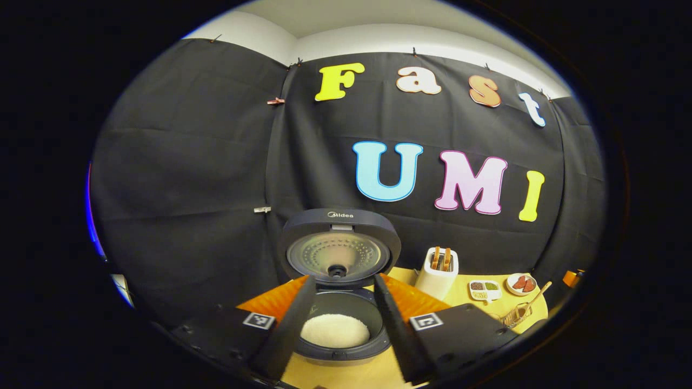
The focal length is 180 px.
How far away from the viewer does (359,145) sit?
828mm

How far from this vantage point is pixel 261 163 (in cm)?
89.5

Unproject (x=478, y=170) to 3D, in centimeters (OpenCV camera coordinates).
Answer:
(63.2, -14.6, 64.4)

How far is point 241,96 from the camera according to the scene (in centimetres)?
65.3

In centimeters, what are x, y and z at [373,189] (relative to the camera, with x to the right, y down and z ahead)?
(12.8, -4.6, 82.5)

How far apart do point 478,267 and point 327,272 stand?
82.9 cm

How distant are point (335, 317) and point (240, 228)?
712 millimetres

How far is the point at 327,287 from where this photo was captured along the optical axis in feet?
1.170

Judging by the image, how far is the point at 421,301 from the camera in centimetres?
8.7

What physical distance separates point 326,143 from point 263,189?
18.60 inches

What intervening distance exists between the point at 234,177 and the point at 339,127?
0.622m

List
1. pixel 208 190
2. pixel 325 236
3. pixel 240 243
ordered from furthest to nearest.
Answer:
pixel 240 243, pixel 208 190, pixel 325 236

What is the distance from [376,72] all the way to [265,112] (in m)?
0.719

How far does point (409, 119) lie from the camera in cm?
73.9

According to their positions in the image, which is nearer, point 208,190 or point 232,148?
point 208,190

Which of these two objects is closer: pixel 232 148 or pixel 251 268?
pixel 232 148

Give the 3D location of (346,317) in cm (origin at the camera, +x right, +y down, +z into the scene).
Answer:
(-0.1, 37.0, 36.2)

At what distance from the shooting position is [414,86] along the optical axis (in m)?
0.692

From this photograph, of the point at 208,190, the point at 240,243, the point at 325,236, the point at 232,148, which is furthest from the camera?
the point at 240,243

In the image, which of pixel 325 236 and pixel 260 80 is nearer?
pixel 325 236

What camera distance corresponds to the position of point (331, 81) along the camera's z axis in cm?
82.3

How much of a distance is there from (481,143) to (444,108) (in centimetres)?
27.8

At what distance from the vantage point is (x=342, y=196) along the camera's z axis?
869 mm
